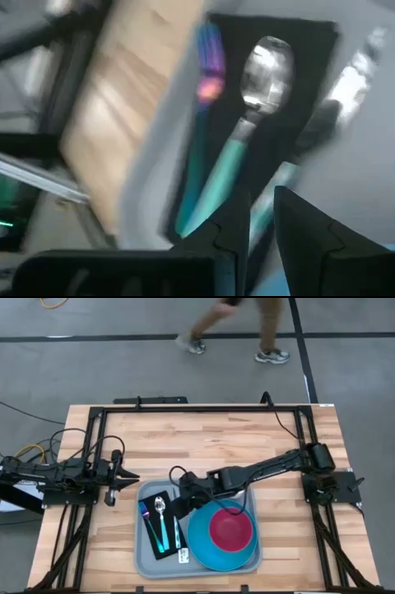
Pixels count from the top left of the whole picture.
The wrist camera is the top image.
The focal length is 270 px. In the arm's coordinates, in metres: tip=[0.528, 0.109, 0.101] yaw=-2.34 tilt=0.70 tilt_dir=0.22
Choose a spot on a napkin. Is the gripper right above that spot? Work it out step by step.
Napkin: at (301, 49)
Where the gripper would land: (333, 174)
Gap right in the picture ≈ -0.019 m
Gap up in the picture ≈ 0.093 m
Picture right, in the arm's axes = (cos(yaw), sin(yaw)) = (cos(-2.34), sin(-2.34)) = (-0.696, -0.718)
Picture up, in the arm's axes = (-sin(yaw), cos(yaw)) = (0.718, -0.696)
Move = gap right × picture right + gap up × picture up = -0.019 × (-0.696, -0.718) + 0.093 × (0.718, -0.696) = (0.080, -0.051) m
New position = tip + move = (0.528, 0.109) + (0.080, -0.051) = (0.608, 0.058) m
Length of the move = √(0.080² + (-0.051)²) = 0.095 m
Lined up (within 0.02 m)? 0.095 ≥ 0.02, so no
